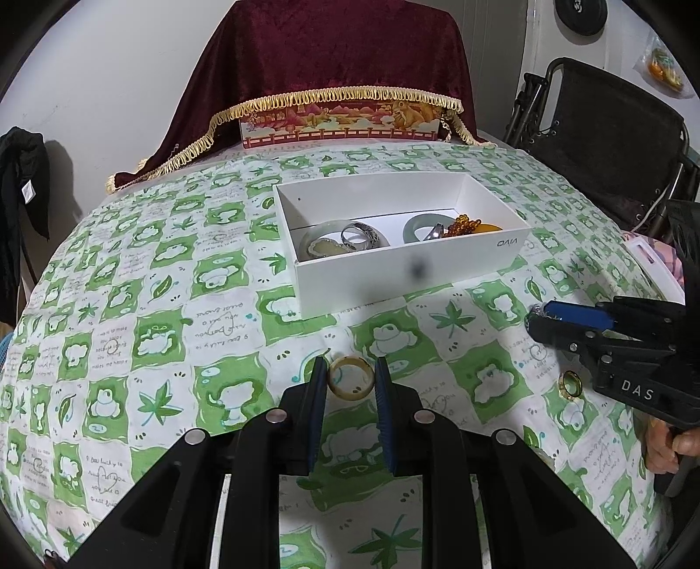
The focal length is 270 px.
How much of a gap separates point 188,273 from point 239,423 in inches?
4.94

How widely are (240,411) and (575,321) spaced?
226mm

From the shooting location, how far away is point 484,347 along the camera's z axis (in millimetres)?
153

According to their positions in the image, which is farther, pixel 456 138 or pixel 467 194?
pixel 456 138

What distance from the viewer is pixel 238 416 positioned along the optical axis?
116 millimetres

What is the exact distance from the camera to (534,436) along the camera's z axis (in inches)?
4.41

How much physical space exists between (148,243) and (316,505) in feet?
0.864

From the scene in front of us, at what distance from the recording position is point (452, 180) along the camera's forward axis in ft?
0.762

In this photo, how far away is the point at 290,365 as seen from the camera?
14.0 cm

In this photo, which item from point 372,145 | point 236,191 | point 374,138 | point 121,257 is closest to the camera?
point 121,257

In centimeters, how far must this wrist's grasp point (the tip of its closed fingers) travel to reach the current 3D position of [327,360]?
1.9

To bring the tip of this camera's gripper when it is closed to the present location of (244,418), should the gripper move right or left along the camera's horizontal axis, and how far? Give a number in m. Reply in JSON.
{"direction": "left", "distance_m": 0.052}

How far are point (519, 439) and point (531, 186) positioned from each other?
18.33 inches

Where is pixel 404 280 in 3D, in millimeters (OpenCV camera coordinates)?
(34, -11, 168)

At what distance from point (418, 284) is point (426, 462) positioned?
13.1 cm

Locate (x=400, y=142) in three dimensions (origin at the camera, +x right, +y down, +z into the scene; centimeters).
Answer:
(9.4, -29.5, 44.5)

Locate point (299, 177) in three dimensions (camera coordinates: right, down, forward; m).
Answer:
(-0.062, -0.144, 0.295)

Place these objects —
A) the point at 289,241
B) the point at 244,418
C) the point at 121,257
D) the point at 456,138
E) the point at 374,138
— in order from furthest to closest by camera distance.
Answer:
the point at 456,138 → the point at 374,138 → the point at 121,257 → the point at 289,241 → the point at 244,418

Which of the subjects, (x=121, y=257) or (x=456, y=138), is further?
(x=456, y=138)

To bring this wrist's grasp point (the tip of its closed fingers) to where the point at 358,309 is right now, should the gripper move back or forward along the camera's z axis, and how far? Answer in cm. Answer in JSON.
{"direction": "forward", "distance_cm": 4.0}

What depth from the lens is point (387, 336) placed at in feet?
0.517

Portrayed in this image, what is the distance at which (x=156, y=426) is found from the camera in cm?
10.4

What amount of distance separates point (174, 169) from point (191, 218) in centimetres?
25.1

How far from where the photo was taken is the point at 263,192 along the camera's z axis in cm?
27.0

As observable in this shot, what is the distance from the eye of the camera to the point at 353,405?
0.127 m

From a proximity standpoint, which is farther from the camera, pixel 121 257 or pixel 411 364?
pixel 121 257

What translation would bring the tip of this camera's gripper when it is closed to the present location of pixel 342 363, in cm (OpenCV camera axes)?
(-0.4, -0.1, 0.5)
